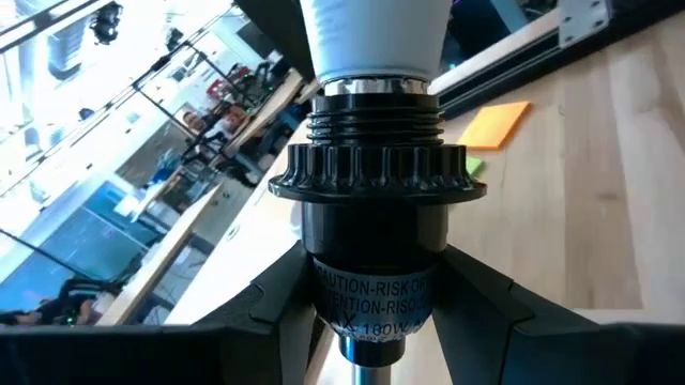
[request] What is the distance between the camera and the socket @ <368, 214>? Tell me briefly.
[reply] 0.08 metres or so.
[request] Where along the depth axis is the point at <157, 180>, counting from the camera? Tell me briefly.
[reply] Around 4.20 metres.
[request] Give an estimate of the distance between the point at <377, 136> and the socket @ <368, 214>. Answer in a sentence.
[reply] I'd say 0.02 metres.
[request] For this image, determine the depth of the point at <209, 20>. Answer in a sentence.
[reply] Its depth is about 4.32 metres.
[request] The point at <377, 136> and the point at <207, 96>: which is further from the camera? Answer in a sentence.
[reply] I'd go with the point at <207, 96>.
